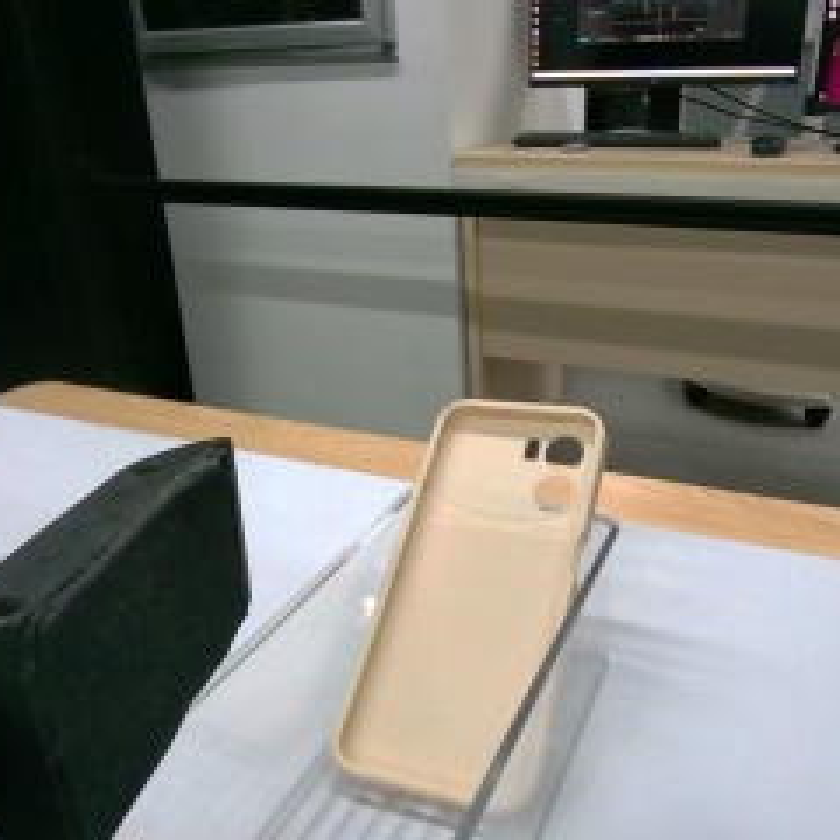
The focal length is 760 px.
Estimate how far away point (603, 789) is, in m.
0.28
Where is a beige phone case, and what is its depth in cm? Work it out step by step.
Position in the image: (481, 579)
Opposite edges: (414, 788), (537, 409)
Size in the image = sqrt((537 - 414)^2 + (788 - 409)^2) = 398 px
Actual size ≈ 16.5 cm
Distance = focal length * actual size / size in the image = 760 * 16.5 / 398 = 31.5 cm
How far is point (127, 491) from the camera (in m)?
0.08
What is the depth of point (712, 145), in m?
1.50
